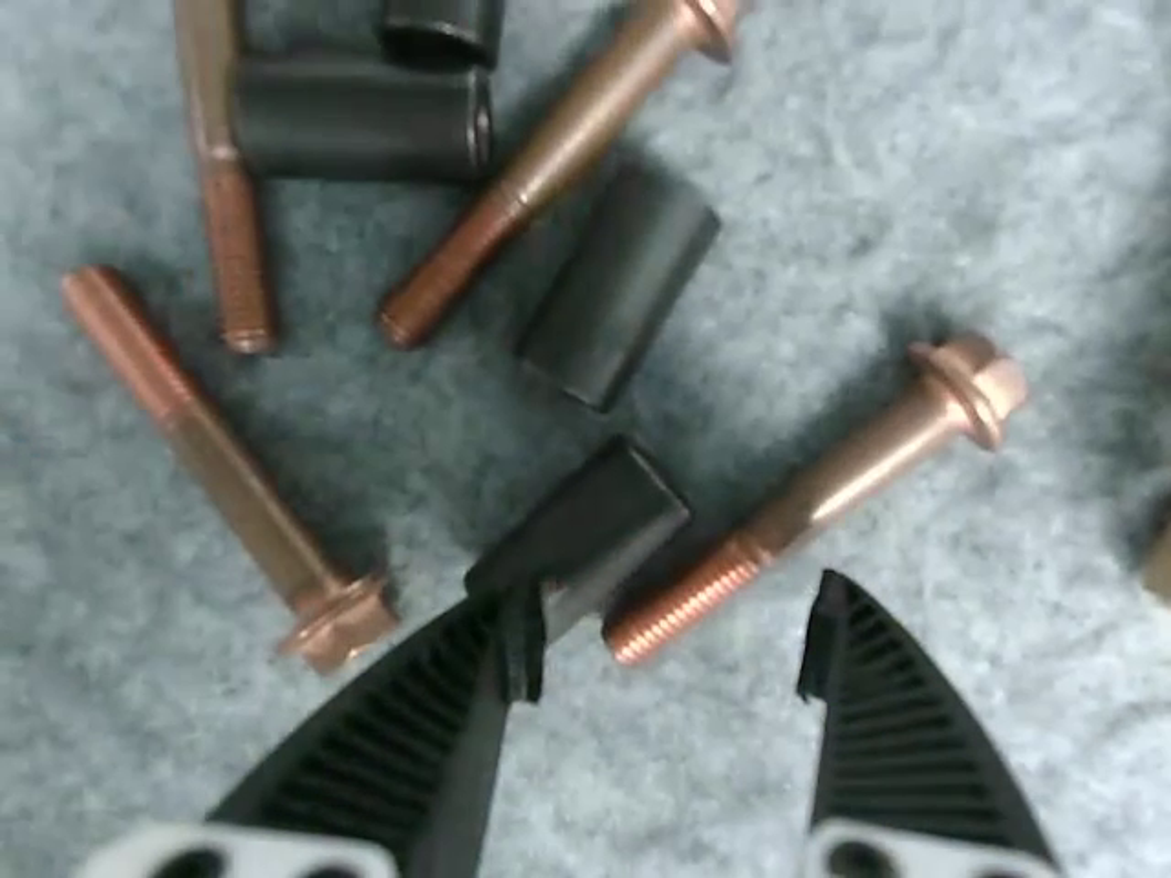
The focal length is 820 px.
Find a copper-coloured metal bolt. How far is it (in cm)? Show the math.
Position in the image: (343, 613)
Opposite edges: (120, 274), (355, 654)
Span in the image = sqrt((355 - 120)**2 + (654 - 274)**2) = 447 px
True span ~ 7.1 cm
Depth = focal length * true span / span in the image = 820 * 7.1 / 447 = 13.0 cm
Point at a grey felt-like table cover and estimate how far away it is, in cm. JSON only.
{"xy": [921, 169], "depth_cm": 12.9}
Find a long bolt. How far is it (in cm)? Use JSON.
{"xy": [522, 196], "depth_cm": 12.3}
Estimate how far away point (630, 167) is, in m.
0.12
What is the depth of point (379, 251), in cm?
13.2
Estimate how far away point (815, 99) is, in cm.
12.8
